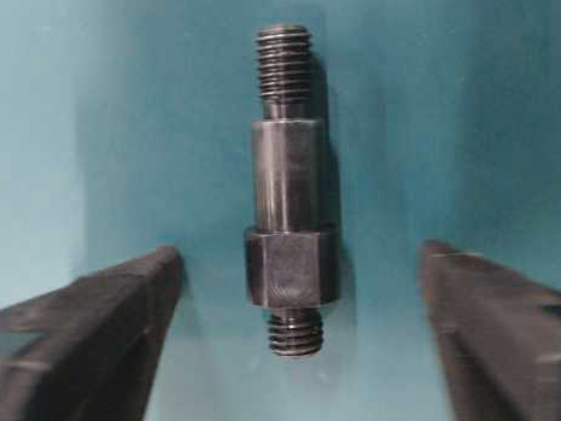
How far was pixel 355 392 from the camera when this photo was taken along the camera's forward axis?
6.82 inches

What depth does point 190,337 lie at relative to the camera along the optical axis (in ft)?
0.565

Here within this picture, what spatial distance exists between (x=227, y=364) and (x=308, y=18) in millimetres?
76

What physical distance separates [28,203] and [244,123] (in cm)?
4.9

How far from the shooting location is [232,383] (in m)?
0.173

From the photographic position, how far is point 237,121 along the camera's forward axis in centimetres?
16.5

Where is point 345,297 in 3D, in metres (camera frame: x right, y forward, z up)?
(0.014, 0.170, -0.019)

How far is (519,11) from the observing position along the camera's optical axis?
16.0 centimetres

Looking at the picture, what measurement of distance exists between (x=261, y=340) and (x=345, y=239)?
2.9 centimetres

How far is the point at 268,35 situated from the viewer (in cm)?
15.2

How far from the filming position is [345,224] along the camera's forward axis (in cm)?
16.8

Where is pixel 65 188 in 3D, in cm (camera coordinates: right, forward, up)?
(-4.5, 16.8, 0.5)

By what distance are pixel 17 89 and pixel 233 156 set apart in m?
0.046

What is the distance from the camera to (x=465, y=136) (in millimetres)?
164

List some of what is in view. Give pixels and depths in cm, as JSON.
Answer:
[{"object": "shaft", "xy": [287, 198], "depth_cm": 15.2}]
